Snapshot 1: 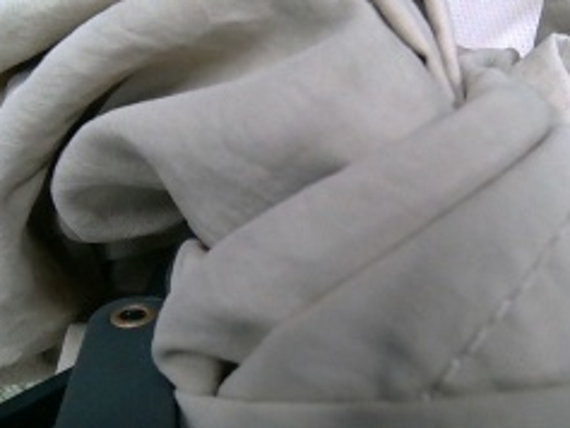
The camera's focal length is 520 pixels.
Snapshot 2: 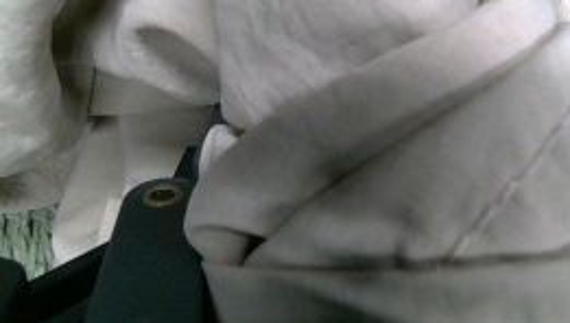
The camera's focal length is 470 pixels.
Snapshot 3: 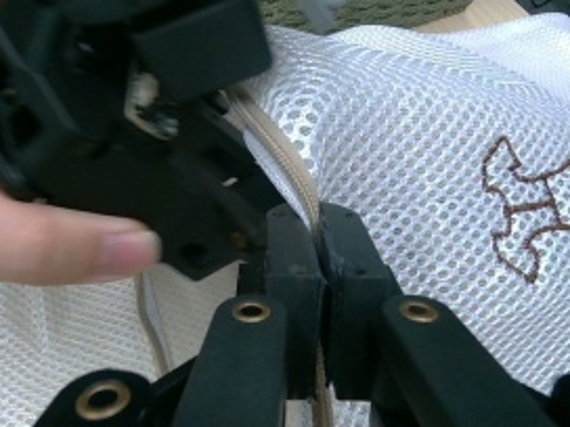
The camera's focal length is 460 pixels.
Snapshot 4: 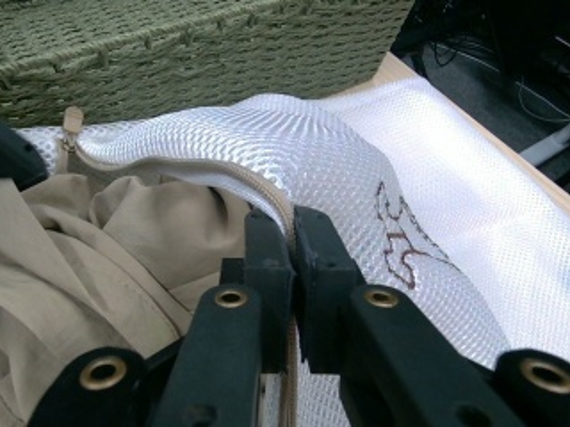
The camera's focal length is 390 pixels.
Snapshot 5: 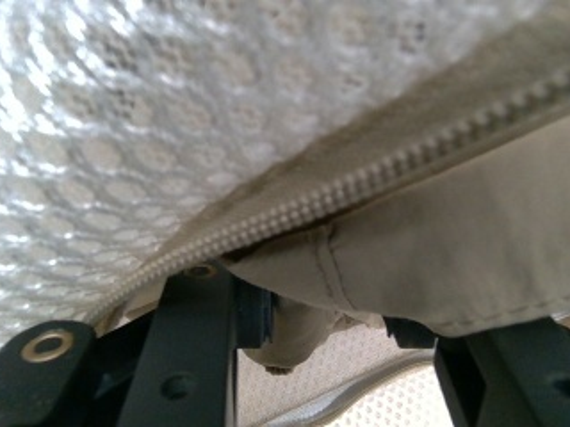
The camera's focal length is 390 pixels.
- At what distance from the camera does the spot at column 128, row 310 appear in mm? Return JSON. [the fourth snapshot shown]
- {"result_mm": 111}
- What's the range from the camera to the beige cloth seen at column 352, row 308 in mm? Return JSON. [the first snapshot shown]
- {"result_mm": 65}
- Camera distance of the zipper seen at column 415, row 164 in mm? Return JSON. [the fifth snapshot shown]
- {"result_mm": 54}
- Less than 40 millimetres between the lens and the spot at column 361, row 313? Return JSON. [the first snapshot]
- {"result": false}
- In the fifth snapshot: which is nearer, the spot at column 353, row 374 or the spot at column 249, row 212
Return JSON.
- {"result": "spot at column 249, row 212"}
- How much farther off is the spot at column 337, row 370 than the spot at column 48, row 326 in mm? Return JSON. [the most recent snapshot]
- {"result_mm": 92}
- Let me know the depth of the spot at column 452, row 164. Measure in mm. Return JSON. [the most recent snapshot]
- {"result_mm": 57}
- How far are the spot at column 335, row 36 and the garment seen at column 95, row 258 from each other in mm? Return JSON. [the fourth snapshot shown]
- {"result_mm": 286}
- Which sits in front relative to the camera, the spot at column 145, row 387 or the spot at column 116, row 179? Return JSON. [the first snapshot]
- {"result": "spot at column 145, row 387"}
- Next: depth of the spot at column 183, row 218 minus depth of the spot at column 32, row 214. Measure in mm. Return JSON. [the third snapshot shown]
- {"result_mm": 27}
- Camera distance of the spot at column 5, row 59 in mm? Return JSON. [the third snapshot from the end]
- {"result_mm": 77}
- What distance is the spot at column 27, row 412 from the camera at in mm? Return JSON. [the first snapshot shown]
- {"result_mm": 71}
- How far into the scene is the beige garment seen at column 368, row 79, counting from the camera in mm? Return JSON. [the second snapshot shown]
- {"result_mm": 68}
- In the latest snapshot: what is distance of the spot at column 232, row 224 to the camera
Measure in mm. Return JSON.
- {"result_mm": 63}
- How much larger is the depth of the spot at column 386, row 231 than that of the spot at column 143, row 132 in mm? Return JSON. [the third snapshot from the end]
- {"result_mm": 74}
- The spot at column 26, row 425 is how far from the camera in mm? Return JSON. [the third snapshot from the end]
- {"result_mm": 191}
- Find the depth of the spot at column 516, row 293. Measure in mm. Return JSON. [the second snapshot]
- {"result_mm": 58}
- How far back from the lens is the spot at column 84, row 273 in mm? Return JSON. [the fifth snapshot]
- {"result_mm": 70}
